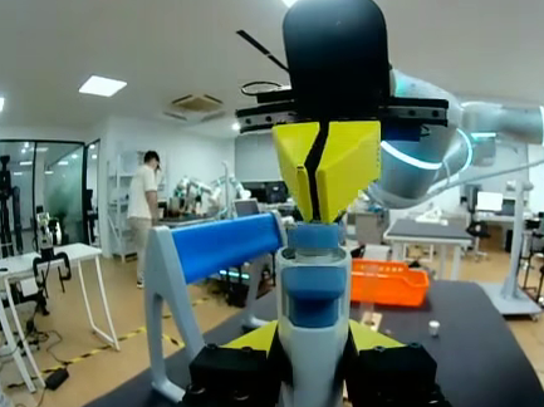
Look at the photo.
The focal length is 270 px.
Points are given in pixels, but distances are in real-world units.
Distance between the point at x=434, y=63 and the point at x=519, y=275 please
3.09 metres
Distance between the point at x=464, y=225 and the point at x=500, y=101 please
2.48 metres
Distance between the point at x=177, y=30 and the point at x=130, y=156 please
2.89 metres
